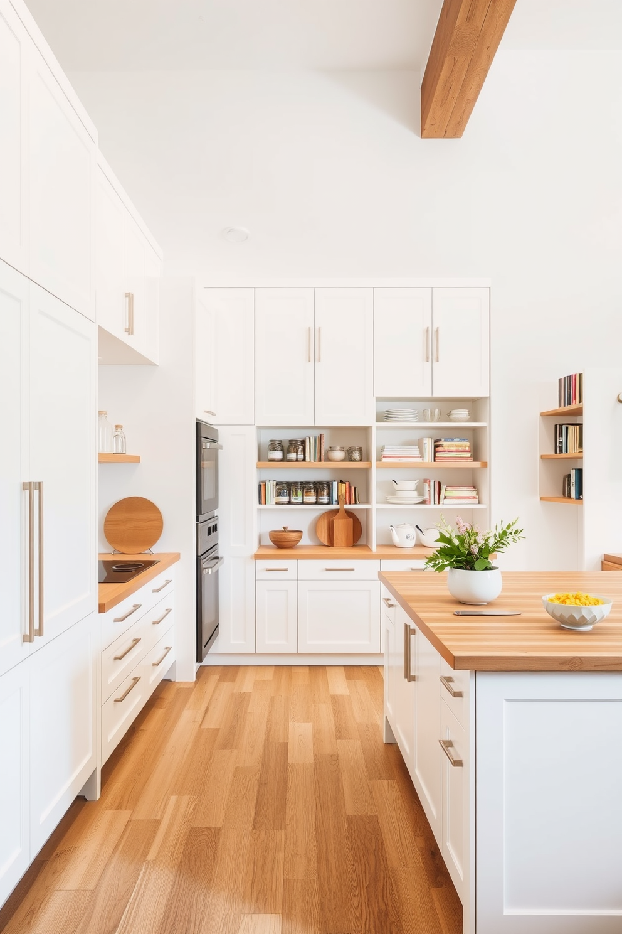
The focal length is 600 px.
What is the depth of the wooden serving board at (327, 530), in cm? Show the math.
Edge pixels: (315, 527), (362, 527)
Physical span ≈ 34.3 cm
Apparent span = 362 - 315 = 47 px
Depth = focal length · physical span / apparent span = 600 · 34.3 / 47 = 437.9 cm
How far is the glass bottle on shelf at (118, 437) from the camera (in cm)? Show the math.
Edge pixels: (119, 424), (119, 454)
Physical span ≈ 17.1 cm
Apparent span = 454 - 424 = 30 px
Depth = focal length · physical span / apparent span = 600 · 17.1 / 30 = 342.0 cm
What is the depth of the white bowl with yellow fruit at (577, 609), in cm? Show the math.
Edge pixels: (542, 604), (612, 604)
Physical span ≈ 19.3 cm
Apparent span = 612 - 542 = 70 px
Depth = focal length · physical span / apparent span = 600 · 19.3 / 70 = 165.4 cm
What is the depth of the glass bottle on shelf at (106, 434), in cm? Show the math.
Edge pixels: (105, 410), (105, 452)
Physical span ≈ 22.6 cm
Apparent span = 452 - 410 = 42 px
Depth = focal length · physical span / apparent span = 600 · 22.6 / 42 = 322.9 cm
